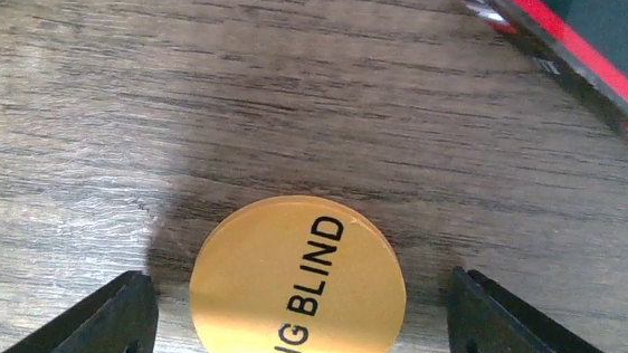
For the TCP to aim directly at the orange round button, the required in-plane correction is 0.1cm left and 0.3cm up.
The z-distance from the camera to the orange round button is 9.4cm.
